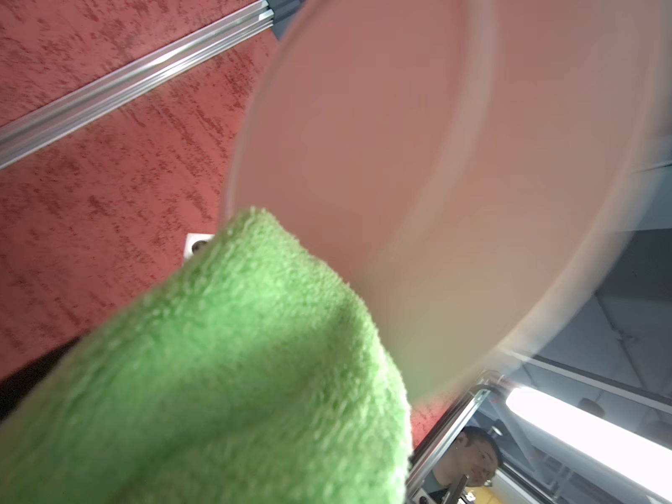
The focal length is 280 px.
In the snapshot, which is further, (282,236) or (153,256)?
(153,256)

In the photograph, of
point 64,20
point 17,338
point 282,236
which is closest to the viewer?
point 282,236

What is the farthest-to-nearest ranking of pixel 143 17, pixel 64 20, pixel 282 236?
1. pixel 143 17
2. pixel 64 20
3. pixel 282 236

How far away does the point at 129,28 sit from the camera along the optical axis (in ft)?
1.543

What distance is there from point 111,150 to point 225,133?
208mm

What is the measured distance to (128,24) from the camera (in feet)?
1.513

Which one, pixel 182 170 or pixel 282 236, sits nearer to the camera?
pixel 282 236

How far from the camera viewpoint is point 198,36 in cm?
56.8

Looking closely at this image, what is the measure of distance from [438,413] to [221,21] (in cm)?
100.5

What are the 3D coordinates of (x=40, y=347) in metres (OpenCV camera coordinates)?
(-0.516, 0.155, 0.513)

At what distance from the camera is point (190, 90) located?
1.942 ft

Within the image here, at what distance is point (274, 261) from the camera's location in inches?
2.54

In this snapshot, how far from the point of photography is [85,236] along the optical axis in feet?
1.756

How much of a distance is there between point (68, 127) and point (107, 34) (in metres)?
0.178

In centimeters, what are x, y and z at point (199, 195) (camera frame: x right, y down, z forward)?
(-28.0, -11.0, 59.5)

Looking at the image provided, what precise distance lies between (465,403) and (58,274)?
0.937 m

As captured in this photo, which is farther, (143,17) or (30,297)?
(30,297)

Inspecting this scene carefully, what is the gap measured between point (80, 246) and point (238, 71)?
0.449 meters

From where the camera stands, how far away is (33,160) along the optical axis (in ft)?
1.685

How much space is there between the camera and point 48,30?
0.396 meters

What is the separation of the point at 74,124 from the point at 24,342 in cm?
36.8

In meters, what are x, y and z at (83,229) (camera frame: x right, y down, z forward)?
(-0.461, -0.040, 0.535)

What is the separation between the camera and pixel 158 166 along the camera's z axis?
573 mm
